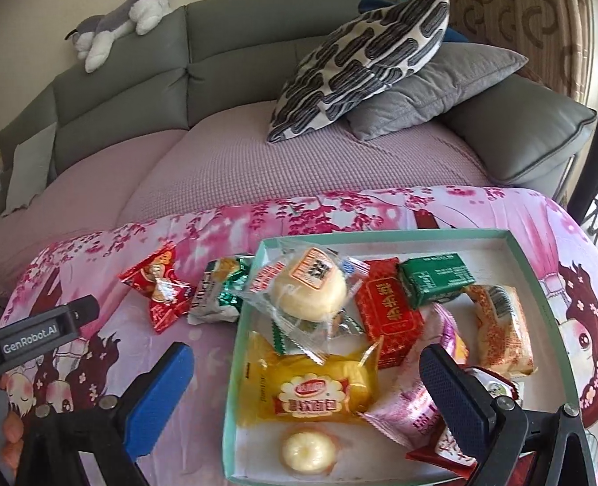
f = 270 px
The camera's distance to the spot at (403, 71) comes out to 0.377 m.
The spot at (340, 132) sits 0.481 m from the camera.
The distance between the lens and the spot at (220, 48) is 0.769 m.
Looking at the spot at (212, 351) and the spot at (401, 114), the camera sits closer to the spot at (212, 351).
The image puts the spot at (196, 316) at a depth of 0.247 m.
